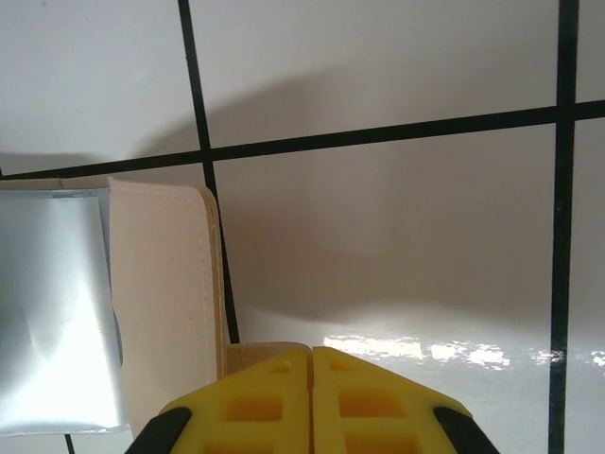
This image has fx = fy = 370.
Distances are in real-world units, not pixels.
1. how far is it pixel (250, 220) to pixel (104, 195)
about 5.8 centimeters
2. Distance of pixel (289, 77) from the lens?
about 10.7 centimeters
3. Need depth of pixel (226, 76) from the camera.
about 11.3 centimeters
